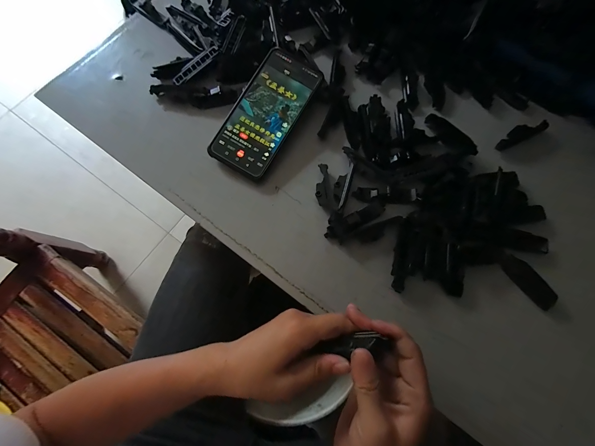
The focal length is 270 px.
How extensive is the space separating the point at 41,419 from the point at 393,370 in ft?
1.009

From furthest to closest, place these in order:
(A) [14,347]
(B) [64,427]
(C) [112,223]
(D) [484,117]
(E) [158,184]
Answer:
(C) [112,223] > (A) [14,347] > (D) [484,117] > (E) [158,184] > (B) [64,427]

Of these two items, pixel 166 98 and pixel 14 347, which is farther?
pixel 14 347

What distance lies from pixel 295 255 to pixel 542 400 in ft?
1.015

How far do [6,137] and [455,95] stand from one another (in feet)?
4.788

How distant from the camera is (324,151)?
355mm

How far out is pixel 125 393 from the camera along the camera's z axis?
0.237 metres

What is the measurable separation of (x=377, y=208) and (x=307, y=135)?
134 millimetres

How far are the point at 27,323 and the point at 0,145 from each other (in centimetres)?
87.9

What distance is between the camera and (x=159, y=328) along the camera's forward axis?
1.310 feet

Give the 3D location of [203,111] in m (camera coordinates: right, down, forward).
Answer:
(-0.130, -0.154, 0.369)

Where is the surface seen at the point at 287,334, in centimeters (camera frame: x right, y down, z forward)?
(-0.9, 9.3, 22.2)

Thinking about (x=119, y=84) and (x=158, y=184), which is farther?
(x=119, y=84)

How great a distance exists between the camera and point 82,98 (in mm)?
370

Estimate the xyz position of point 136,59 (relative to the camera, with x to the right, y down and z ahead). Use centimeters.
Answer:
(-23.5, -23.9, 39.2)

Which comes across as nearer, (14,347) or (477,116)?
(477,116)

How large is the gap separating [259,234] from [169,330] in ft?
0.697

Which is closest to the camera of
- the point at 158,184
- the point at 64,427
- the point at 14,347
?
the point at 64,427

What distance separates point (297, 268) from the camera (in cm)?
31.6

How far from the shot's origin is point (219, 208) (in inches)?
13.17

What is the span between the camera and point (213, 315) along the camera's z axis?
395mm

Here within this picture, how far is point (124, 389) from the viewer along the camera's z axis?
0.782 ft

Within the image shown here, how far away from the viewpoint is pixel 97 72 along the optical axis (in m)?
0.379
